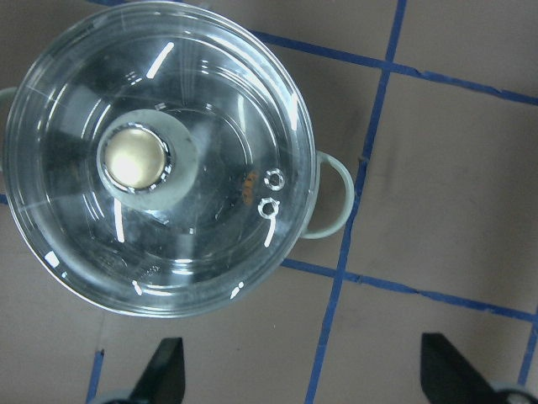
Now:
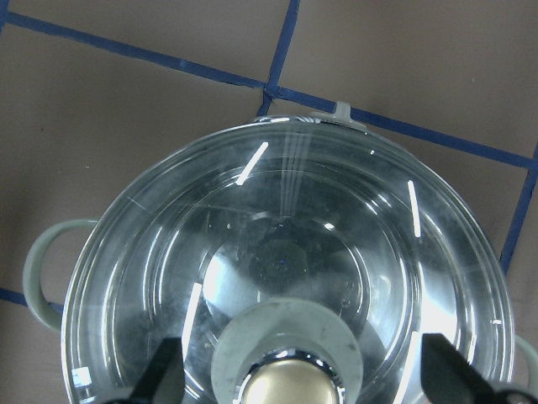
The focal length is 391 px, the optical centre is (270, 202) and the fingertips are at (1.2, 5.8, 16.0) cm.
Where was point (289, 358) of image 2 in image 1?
[138, 128]
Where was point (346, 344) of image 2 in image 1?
[185, 138]
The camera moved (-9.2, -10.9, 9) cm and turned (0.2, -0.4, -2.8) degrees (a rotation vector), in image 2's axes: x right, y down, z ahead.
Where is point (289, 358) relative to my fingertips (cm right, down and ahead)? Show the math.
In image 1: (138, 128)
Lens distortion: small
With the camera's turn undone = (138, 128) rotated by (-0.2, 0.4, 2.8) degrees = (145, 123)
Parallax in y = 123 - 358 = -235 px
Pixels from centre = 123 - 202 = -79 px
Depth = (focal length × move down - pixels from centre × move ahead) / parallax = (391 × (-10.9) - (-79) × 9) / (-235) = (-4261.9 - (-711)) / (-235) = -3550.9 / (-235) = 15.1 cm
Right of the camera = (x - centre x) × depth / focal length = (289 - 270) × 15.1 / 391 = 0.7 cm
Down from the camera = (y - centre y) × depth / focal length = (358 - 202) × 15.1 / 391 = 6.0 cm
Offset = (right, down, depth) - fingertips = (0.7, 6.0, 15.1) - (1.2, 5.8, 16.0) = (-0.5, 0.2, -0.9) cm
Between the fingers? yes
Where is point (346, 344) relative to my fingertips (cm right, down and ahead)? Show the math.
In image 1: (185, 138)
Lens distortion: small
With the camera's turn undone = (185, 138) rotated by (-0.2, 0.4, 2.8) degrees = (191, 135)
Parallax in y = 135 - 344 = -209 px
Pixels from centre = 135 - 202 = -67 px
Depth = (focal length × move down - pixels from centre × move ahead) / parallax = (391 × (-10.9) - (-67) × 9) / (-209) = (-4261.9 - (-603)) / (-209) = -3658.9 / (-209) = 17.5 cm
Right of the camera = (x - centre x) × depth / focal length = (346 - 270) × 17.5 / 391 = 3.4 cm
Down from the camera = (y - centre y) × depth / focal length = (344 - 202) × 17.5 / 391 = 6.4 cm
Offset = (right, down, depth) - fingertips = (3.4, 6.4, 17.5) - (1.2, 5.8, 16.0) = (2.2, 0.6, 1.5) cm
Between the fingers? maybe
